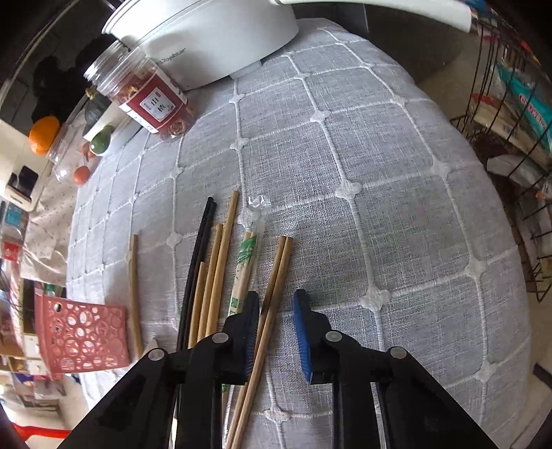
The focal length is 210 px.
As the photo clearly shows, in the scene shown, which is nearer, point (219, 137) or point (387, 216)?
point (387, 216)

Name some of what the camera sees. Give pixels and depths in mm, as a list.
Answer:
- black chopsticks (198, 259): 149 mm

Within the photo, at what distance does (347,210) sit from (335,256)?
29 millimetres

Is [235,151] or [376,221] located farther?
[235,151]

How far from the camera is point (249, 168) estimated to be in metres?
0.156

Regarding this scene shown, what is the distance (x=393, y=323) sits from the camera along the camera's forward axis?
0.101 meters

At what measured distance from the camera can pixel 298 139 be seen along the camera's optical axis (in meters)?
0.148

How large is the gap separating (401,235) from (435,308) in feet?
0.160

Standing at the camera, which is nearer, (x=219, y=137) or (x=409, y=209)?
(x=409, y=209)

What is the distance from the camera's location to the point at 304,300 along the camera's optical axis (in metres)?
0.108

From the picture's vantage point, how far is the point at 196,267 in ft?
0.484

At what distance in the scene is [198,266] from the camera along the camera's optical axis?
0.148m

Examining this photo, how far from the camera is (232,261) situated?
0.144m

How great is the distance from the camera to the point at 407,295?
0.334 feet

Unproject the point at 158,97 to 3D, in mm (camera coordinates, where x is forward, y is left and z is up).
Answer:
(147, 116, 141)

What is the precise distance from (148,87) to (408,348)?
0.286 metres

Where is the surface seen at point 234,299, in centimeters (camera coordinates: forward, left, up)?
(13.2, 2.8, -3.7)

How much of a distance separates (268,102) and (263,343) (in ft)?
0.652
